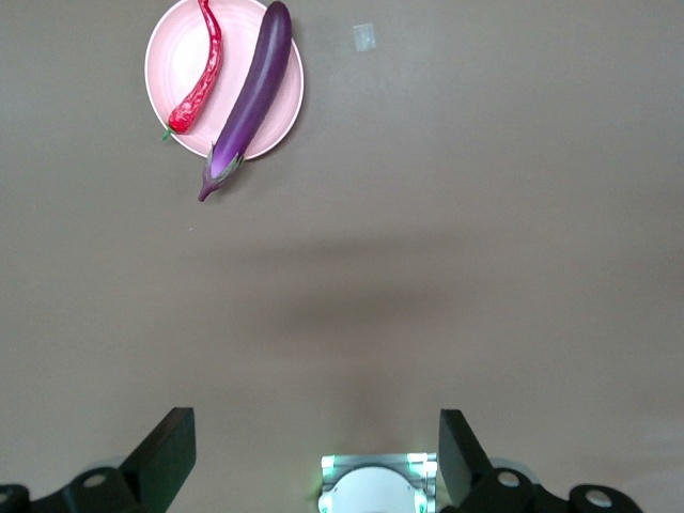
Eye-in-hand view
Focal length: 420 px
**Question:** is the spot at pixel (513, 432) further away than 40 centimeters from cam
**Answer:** yep

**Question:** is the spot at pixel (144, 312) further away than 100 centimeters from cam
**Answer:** nope

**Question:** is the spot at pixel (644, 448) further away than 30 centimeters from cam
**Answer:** yep

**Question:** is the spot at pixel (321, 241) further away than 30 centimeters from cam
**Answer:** yep

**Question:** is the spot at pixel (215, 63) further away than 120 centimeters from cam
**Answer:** nope

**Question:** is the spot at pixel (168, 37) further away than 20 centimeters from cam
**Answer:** yep

